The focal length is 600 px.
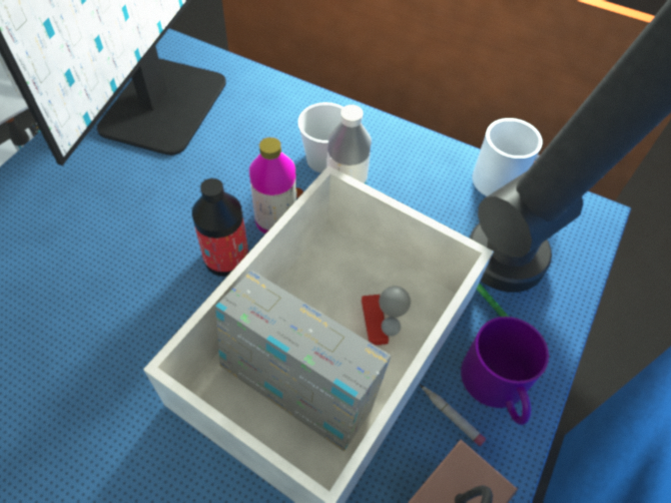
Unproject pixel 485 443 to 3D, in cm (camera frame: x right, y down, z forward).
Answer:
(19.1, 24.5, 76.5)

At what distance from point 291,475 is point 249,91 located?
739 mm

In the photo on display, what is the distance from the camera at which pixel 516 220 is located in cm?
77.3

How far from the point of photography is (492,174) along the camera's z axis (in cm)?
95.1

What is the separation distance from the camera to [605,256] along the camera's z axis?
36.75 inches

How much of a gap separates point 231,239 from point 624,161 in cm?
82.2

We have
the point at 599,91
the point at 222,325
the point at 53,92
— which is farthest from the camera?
the point at 53,92

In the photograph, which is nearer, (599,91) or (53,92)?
(599,91)

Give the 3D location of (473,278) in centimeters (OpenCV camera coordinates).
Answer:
(17.5, 3.5, 76.0)

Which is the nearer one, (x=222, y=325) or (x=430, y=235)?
(x=222, y=325)

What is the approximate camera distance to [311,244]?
3.028 feet

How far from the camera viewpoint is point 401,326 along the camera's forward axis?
0.849 metres

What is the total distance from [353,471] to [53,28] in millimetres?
646

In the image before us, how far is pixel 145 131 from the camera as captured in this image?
1035 millimetres

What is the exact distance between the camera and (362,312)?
85.9 centimetres

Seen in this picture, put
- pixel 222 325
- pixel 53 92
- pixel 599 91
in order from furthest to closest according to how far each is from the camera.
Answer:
pixel 53 92 → pixel 222 325 → pixel 599 91

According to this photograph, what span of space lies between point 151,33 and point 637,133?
74.3 centimetres

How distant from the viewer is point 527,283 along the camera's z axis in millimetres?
870

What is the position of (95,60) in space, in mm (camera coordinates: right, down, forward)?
(-344, -274, 843)

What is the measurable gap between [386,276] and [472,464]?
322 millimetres

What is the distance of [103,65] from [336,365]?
0.566 metres

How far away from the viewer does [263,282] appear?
719 mm
